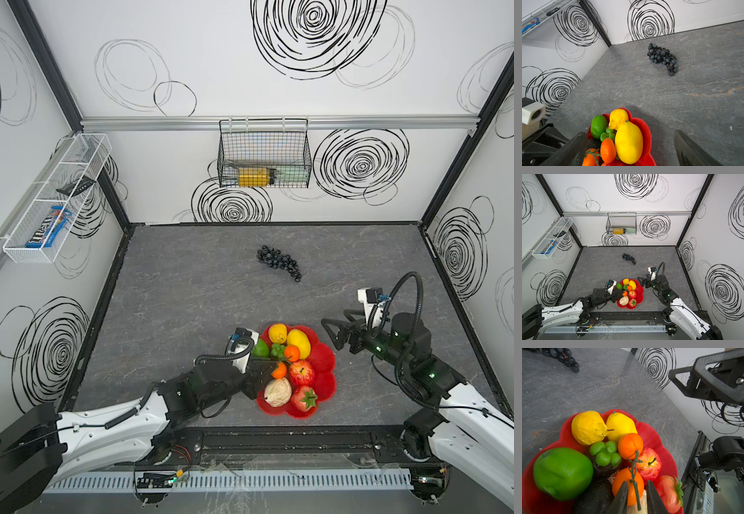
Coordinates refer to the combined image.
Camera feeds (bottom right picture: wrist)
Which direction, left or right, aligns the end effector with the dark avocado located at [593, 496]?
Left
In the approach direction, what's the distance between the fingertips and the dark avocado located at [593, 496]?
Roughly 0.8 centimetres
